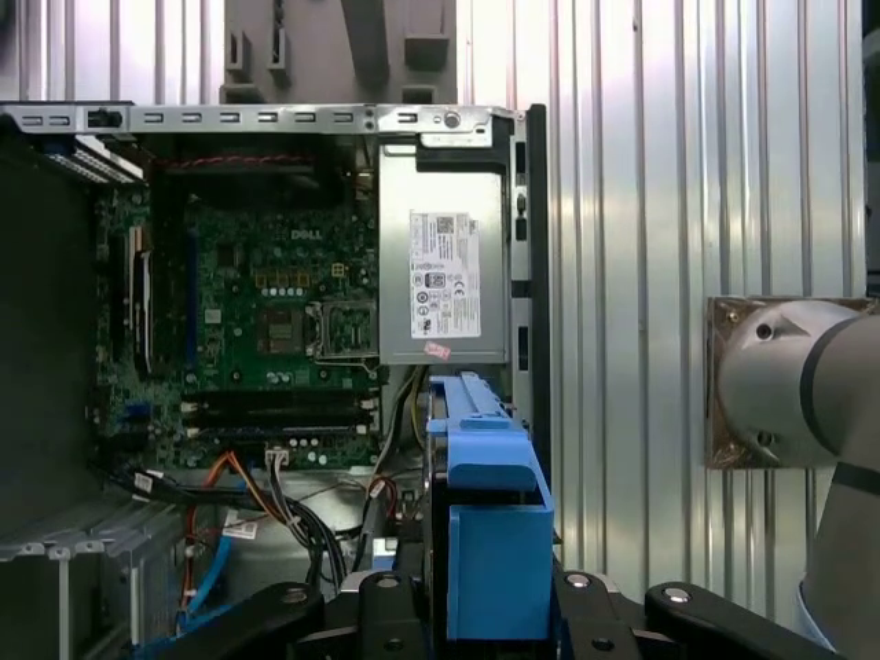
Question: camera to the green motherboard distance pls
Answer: 18.5 in

